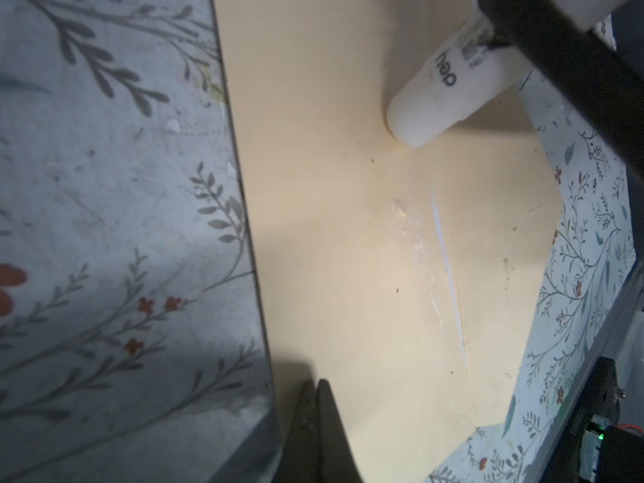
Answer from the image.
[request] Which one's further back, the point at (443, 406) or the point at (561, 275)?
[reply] point at (561, 275)
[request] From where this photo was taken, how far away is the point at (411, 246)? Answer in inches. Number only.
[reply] 4.8
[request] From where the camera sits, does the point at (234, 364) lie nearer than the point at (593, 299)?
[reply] yes
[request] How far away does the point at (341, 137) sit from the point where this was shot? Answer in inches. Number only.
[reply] 4.0
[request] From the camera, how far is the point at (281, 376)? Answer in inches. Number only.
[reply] 3.6
